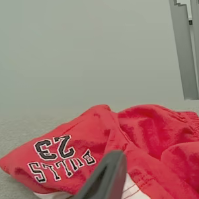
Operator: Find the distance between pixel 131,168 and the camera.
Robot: approximately 25.7 cm
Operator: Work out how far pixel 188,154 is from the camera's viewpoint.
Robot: approximately 24.7 cm
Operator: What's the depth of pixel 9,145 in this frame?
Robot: approximately 47.2 cm
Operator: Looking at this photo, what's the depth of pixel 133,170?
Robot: approximately 25.3 cm
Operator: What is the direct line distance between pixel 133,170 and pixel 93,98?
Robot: approximately 66.6 cm
